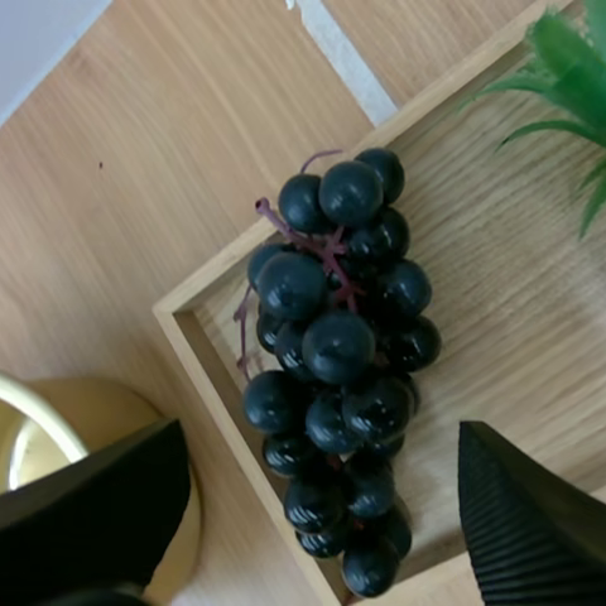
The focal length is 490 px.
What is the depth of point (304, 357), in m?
0.140
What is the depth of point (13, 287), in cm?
27.6
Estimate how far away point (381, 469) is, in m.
0.176
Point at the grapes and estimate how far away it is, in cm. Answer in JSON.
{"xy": [336, 352], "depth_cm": 13.6}
